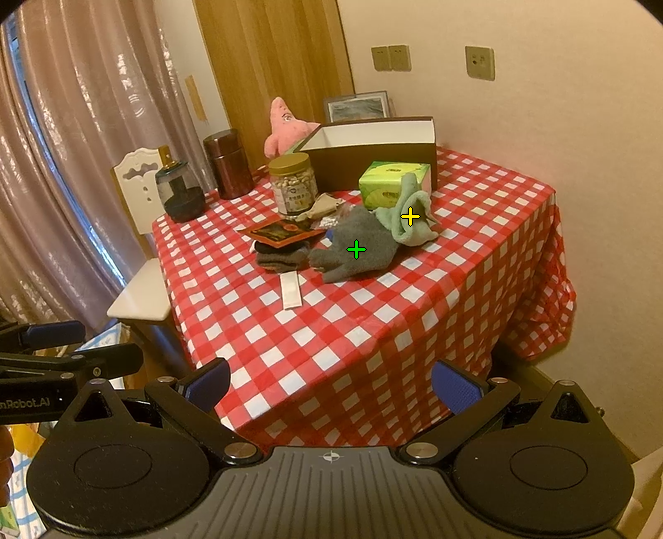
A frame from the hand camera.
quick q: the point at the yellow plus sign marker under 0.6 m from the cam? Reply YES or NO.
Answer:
YES
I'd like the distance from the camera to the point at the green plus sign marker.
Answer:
0.514 m
